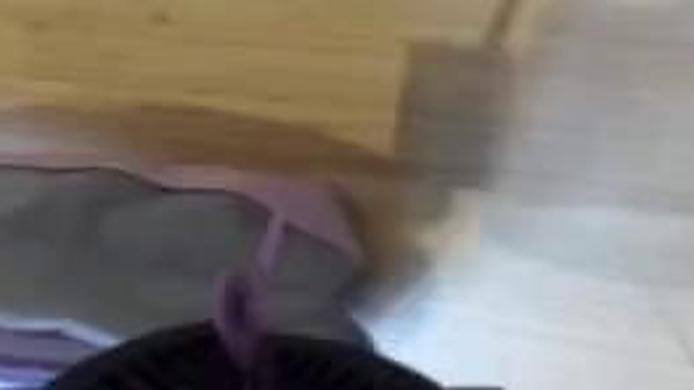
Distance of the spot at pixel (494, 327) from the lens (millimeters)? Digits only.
285

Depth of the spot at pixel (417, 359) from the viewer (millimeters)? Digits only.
299

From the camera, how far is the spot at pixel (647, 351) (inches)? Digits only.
11

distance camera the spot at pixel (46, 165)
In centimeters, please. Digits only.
29

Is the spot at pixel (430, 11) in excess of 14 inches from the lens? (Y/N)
N.

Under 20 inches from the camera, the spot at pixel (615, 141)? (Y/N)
Y.

